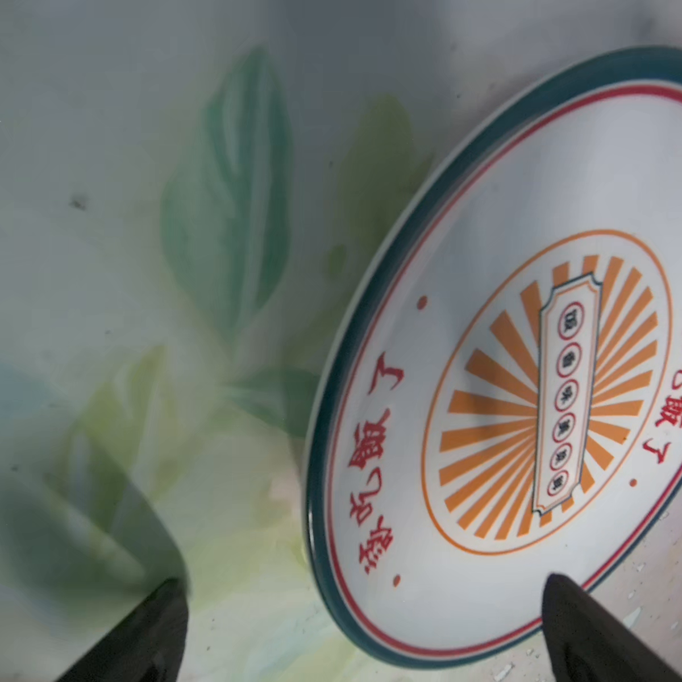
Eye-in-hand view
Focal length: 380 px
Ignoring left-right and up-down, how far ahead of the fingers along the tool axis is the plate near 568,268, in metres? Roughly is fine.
It's 0.05 m.

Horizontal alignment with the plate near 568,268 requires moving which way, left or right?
From what I can see, right.

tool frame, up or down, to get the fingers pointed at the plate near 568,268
You'd move up.

